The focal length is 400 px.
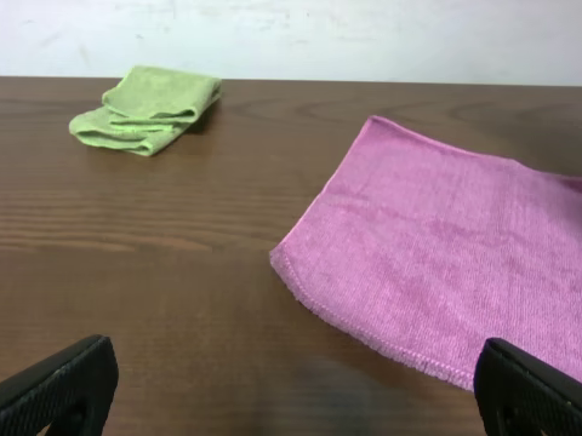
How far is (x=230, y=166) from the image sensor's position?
416 millimetres

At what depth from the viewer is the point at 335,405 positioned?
234 mm

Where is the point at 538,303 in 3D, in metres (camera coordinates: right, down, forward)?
(0.188, 0.065, 0.296)

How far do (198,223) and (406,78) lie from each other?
44.4 cm

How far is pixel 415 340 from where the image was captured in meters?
0.267

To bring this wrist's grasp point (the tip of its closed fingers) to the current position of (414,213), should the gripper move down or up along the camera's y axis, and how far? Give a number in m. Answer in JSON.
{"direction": "up", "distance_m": 0.038}

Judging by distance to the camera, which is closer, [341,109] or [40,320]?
[40,320]

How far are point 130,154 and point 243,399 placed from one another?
298mm

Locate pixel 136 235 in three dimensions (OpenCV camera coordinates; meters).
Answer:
(-0.131, 0.015, 0.333)

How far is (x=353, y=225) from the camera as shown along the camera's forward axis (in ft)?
1.160

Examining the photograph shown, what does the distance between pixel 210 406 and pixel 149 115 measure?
325mm

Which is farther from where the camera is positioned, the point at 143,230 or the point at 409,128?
the point at 409,128

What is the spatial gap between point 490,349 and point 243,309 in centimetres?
21.2

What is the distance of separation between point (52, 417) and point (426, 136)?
0.484 metres

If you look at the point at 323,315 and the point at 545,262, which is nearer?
the point at 323,315

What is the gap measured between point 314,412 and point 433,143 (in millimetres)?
345

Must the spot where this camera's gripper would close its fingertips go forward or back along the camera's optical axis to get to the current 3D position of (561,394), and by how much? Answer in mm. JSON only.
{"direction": "back", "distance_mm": 29}

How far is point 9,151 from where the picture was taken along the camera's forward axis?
0.419 metres

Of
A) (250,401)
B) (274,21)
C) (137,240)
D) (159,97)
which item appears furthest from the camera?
(274,21)

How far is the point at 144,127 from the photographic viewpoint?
433 mm

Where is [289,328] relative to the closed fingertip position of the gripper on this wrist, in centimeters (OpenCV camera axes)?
(-0.1, 4.3, 17.7)

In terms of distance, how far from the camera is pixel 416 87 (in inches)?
23.57

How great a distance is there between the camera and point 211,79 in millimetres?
496

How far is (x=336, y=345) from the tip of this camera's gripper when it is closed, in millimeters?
179

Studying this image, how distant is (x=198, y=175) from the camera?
1.318 feet

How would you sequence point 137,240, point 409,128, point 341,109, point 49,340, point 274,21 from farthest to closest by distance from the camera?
point 274,21
point 341,109
point 409,128
point 137,240
point 49,340

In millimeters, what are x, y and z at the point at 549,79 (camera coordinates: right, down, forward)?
(423, -227, 635)
